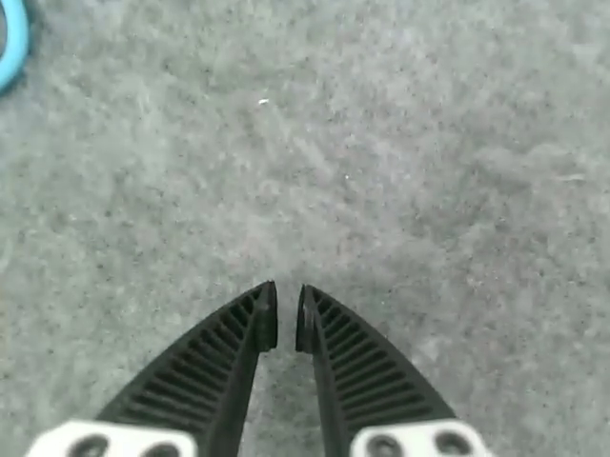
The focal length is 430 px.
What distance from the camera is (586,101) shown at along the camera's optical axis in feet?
0.522

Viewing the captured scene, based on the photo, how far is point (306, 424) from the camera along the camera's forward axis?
0.134 metres

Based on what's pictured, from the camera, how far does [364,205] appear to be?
0.470 ft

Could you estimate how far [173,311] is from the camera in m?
0.132

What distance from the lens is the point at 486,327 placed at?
14.5 centimetres

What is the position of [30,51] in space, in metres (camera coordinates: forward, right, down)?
(0.132, -0.087, -0.055)

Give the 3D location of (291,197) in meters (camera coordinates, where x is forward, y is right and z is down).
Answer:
(0.140, -0.008, -0.010)

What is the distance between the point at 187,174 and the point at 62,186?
0.120ft

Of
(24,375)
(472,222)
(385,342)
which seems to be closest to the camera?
(385,342)

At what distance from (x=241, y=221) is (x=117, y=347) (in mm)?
52

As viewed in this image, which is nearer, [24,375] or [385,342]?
[385,342]

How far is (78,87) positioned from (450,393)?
0.153m

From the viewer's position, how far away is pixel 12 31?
127 mm

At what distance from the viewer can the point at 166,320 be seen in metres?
0.131

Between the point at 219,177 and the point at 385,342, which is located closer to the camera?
the point at 385,342

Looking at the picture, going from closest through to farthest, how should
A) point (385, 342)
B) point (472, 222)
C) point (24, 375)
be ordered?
1. point (385, 342)
2. point (24, 375)
3. point (472, 222)

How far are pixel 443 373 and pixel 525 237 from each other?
5.5 centimetres

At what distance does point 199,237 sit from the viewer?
135 mm

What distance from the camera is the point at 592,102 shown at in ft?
0.523

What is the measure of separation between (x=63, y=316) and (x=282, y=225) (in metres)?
0.070

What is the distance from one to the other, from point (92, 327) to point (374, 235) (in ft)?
0.299

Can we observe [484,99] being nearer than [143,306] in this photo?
No

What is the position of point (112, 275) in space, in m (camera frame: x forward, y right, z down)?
(0.130, -0.061, 0.014)
